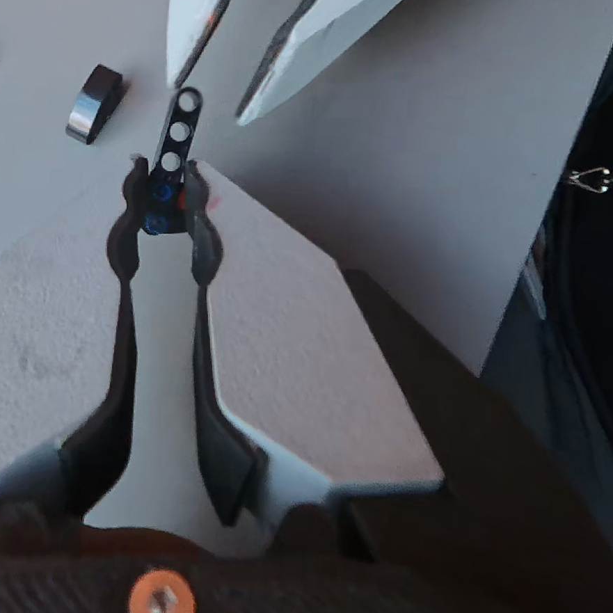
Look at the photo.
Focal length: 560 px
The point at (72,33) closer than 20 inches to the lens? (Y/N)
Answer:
Y
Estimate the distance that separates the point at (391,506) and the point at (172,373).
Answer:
about 4.0 inches
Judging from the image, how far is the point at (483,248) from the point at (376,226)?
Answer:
about 1.4 inches
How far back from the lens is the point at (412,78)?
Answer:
about 8.1 inches
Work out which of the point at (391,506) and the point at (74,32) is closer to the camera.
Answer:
the point at (391,506)
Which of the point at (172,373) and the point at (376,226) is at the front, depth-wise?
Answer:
the point at (172,373)
